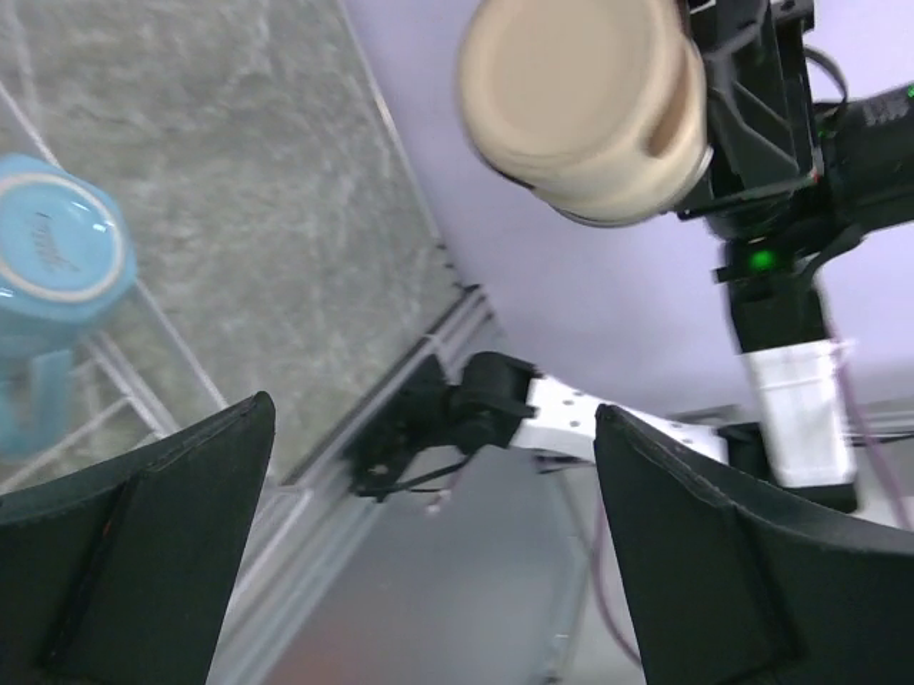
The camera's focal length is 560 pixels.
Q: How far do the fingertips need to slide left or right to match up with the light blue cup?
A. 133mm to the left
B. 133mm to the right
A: A
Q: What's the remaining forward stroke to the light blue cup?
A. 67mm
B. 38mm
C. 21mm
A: A
